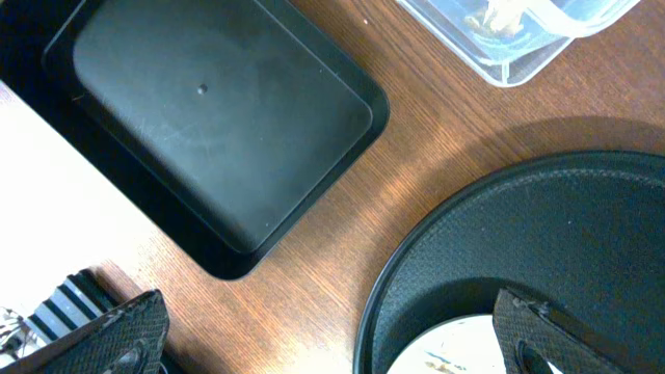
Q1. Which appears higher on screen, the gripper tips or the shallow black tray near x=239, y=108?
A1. The shallow black tray near x=239, y=108

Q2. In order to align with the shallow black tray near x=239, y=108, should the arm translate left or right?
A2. Left

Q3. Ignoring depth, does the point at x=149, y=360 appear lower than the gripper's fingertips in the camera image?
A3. Yes

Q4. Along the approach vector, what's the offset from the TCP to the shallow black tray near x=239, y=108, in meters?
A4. 0.21 m

